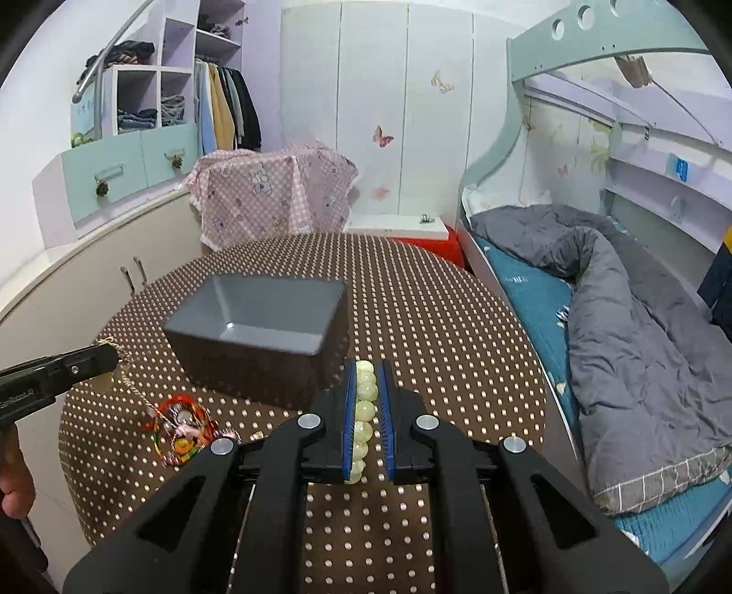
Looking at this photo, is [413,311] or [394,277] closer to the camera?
[413,311]

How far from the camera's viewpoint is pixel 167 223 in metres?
0.817

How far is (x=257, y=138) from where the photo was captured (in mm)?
1312

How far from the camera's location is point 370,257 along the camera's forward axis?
43.1 centimetres

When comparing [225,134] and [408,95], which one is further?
[408,95]

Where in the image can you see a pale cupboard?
(92,283)

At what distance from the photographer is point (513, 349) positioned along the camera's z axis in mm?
259

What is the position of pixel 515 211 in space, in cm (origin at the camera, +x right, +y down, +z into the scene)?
(79.1, -45.1, 127.9)

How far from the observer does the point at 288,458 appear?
0.194 feet

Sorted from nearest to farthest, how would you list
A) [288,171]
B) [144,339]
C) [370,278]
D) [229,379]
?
1. [229,379]
2. [144,339]
3. [370,278]
4. [288,171]

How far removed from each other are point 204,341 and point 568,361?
77.0cm

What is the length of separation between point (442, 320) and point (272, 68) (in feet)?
5.574

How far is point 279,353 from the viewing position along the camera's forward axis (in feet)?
0.559

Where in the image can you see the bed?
(641,343)

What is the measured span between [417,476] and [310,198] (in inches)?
42.24

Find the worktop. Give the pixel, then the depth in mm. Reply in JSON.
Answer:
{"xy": [435, 329], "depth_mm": 291}

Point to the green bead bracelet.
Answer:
(365, 411)

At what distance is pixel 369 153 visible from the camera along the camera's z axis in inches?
58.99

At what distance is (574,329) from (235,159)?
1353 millimetres

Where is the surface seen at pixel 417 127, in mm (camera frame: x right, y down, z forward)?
(303, -974, 1387)

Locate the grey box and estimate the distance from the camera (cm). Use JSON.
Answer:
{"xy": [256, 361], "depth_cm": 17.9}

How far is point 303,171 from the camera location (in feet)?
3.158
